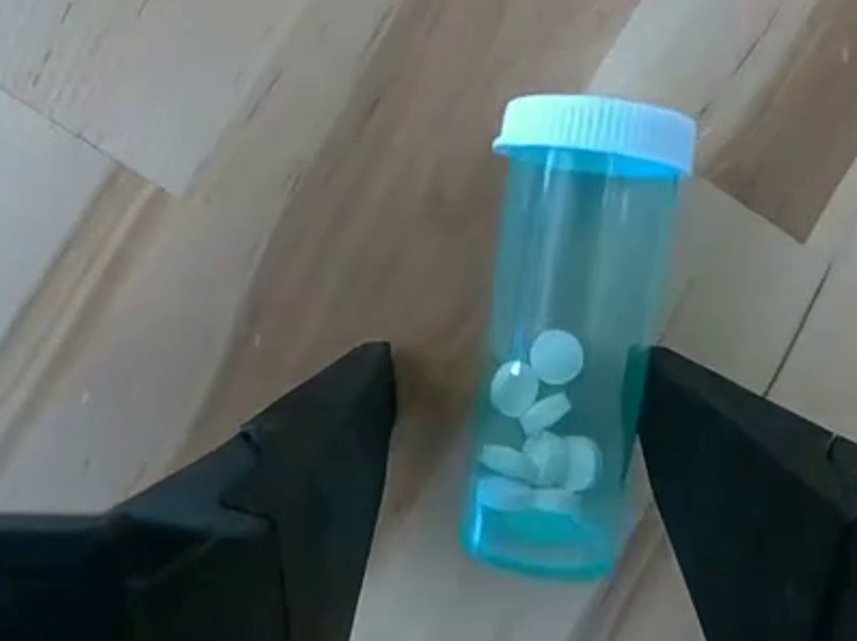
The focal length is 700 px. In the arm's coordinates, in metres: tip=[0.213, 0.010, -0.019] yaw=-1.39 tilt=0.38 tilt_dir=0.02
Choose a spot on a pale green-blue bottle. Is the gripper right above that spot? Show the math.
Pale green-blue bottle: at (562, 372)
Going straight down, the gripper lands at: (526, 380)
Error right in the picture ≈ 0.003 m
Error up in the picture ≈ 0.004 m
Picture right, in the arm's axes = (cos(yaw), sin(yaw)) = (cos(-1.39), sin(-1.39)) = (0.180, -0.984)
Picture up, in the arm's axes = (-sin(yaw), cos(yaw)) = (0.984, 0.180)
Move = error right · picture right + error up · picture up = 0.003 · (0.180, -0.984) + 0.004 · (0.984, 0.180) = (0.004, -0.002) m
Goal = tip + move = (0.213, 0.010) + (0.004, -0.002) = (0.217, 0.008) m
Distance to move = √(0.004² + (-0.002)²) = 0.004 m
Lined up (within 0.02 m)? 0.004 < 0.02, so yes
